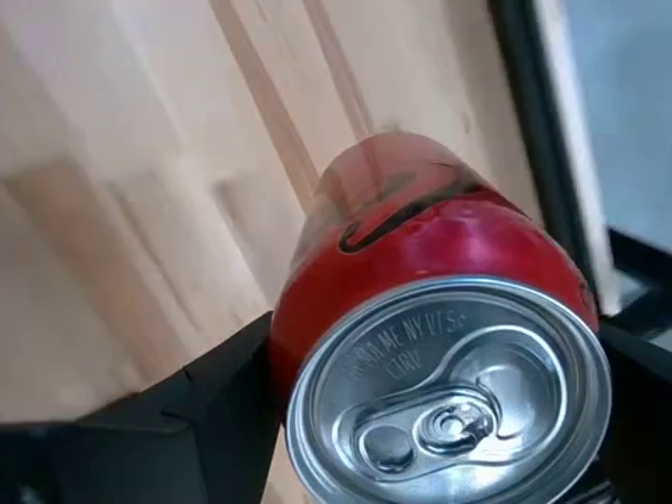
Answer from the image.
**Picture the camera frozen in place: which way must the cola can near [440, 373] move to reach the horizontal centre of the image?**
Left.

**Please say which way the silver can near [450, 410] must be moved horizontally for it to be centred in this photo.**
Left.

